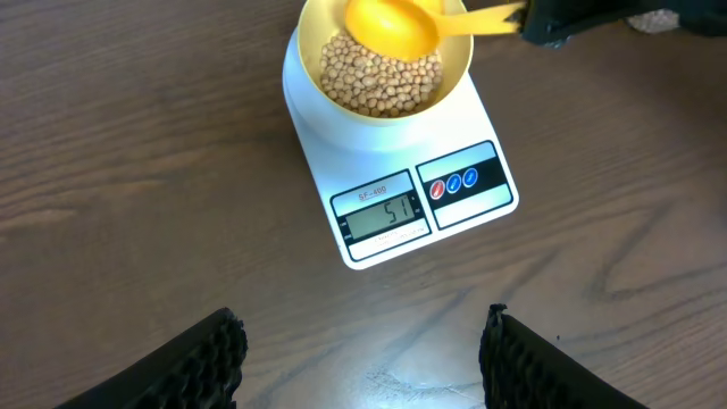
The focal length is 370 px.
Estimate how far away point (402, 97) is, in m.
0.268
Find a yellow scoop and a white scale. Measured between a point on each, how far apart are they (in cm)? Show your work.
Yellow scoop: at (400, 28), depth ≈ 25.1 cm
White scale: at (415, 183), depth ≈ 29.5 cm
Offset in the image plane ≈ 10.4 cm
Depth offset = 29.5 - 25.1 = 4.4 cm
Distance = √(offset in the image plane² + depth offset²) = √(10.4² + 4.4²) = 11.3 cm
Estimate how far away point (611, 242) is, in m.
0.310
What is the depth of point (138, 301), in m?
0.295
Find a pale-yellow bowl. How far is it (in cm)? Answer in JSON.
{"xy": [322, 16], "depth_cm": 26.0}
